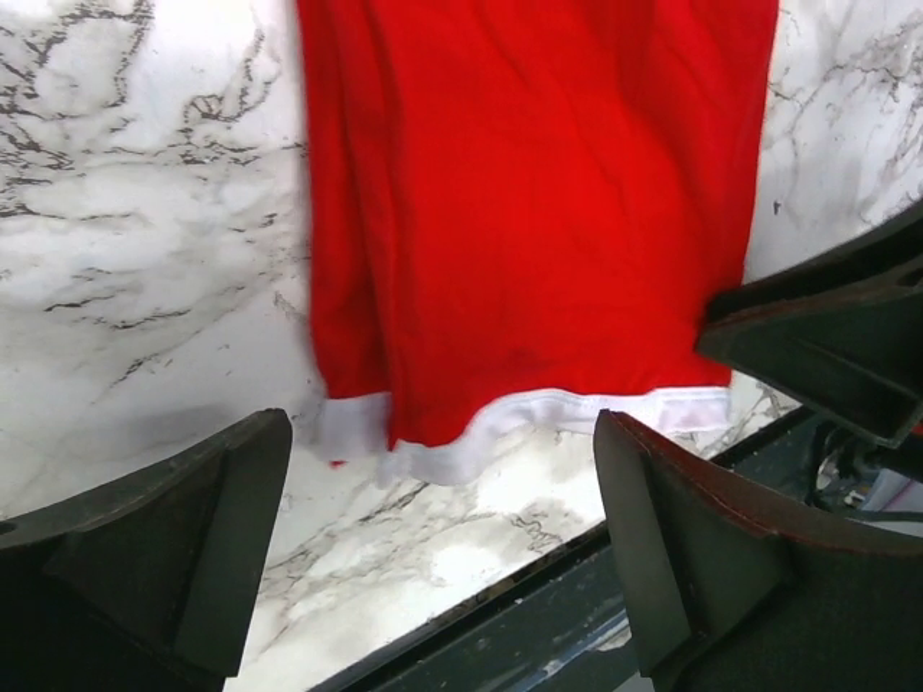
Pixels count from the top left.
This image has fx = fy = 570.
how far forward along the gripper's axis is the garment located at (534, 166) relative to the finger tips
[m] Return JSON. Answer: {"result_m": 0.08}
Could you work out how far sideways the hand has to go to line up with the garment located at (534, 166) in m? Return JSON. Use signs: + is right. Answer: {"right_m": 0.03}
